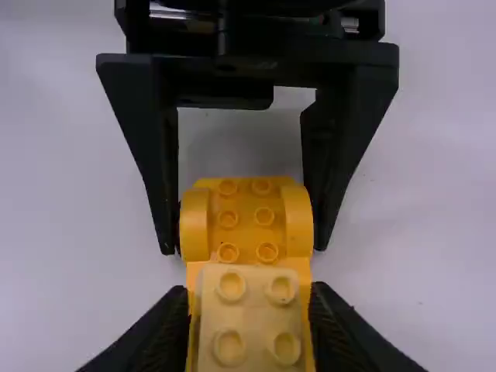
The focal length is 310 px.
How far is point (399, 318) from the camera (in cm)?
13.5
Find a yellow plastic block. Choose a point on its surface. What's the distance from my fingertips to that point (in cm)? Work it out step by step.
Where the fingertips would meet: at (251, 301), depth ≈ 9.5 cm
Yellow plastic block: at (246, 328), depth ≈ 9.0 cm
Ahead = object depth - fingertip depth = 9.0 - 9.5 = -0.5 cm
Right of the fingertips ≈ -0.1 cm
Down from the fingertips ≈ 0.6 cm
Distance = sqrt(ahead^2 + right^2 + down^2) = sqrt((-0.5)^2 + (-0.1)^2 + 0.6^2) = 0.8 cm
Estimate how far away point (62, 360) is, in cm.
12.7
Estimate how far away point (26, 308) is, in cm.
13.7
